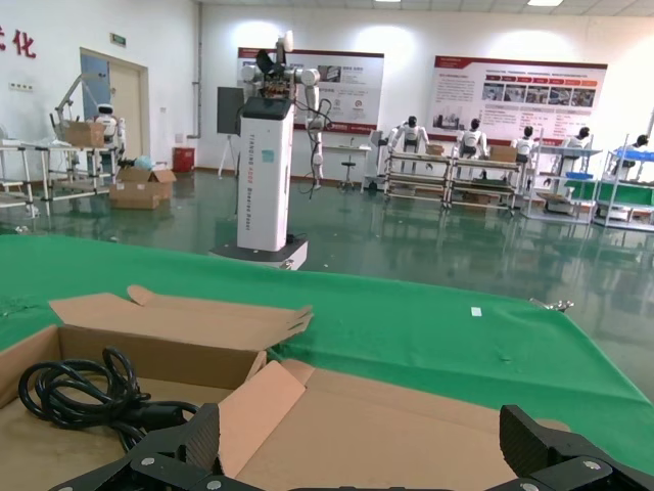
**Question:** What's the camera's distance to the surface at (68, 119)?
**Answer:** It's 4.938 metres away.

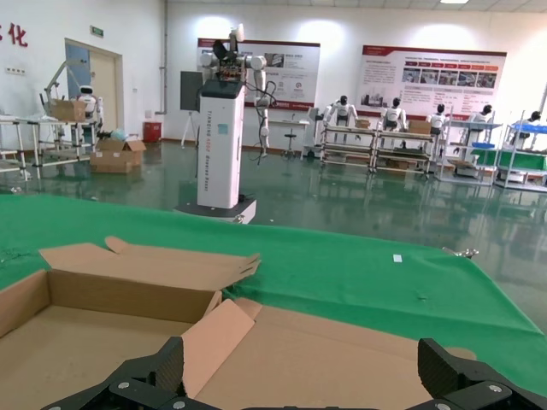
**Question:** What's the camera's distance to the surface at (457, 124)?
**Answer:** It's 5.758 metres away.

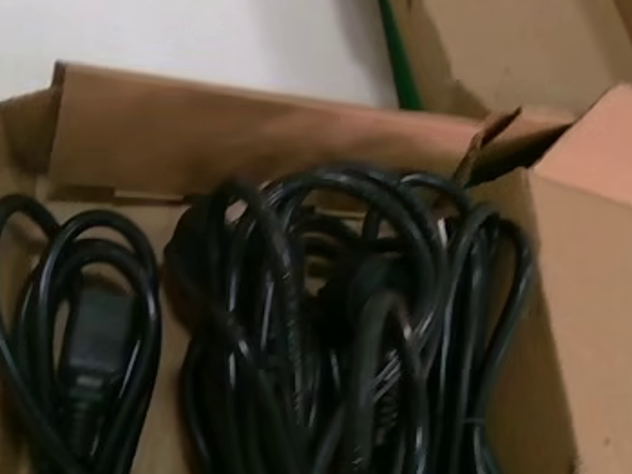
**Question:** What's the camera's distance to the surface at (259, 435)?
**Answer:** It's 0.223 metres away.

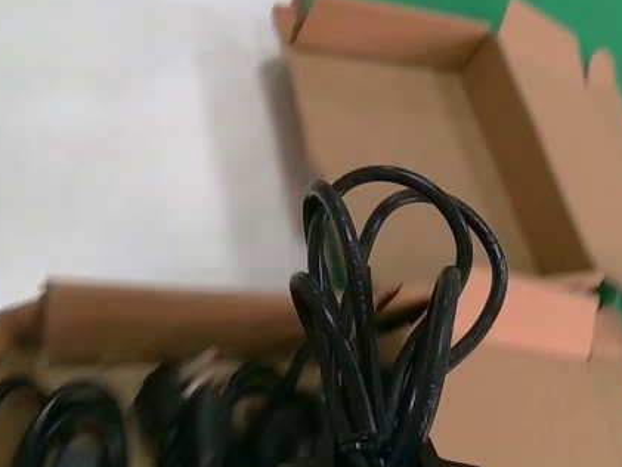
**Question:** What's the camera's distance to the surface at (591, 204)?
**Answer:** It's 0.471 metres away.

